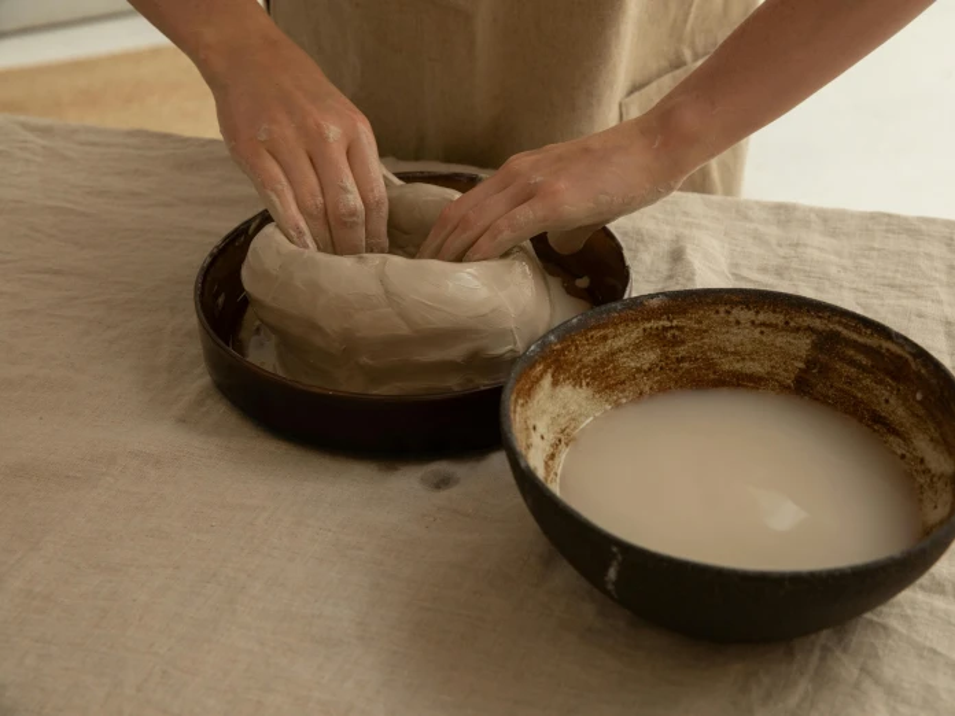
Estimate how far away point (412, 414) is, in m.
0.69
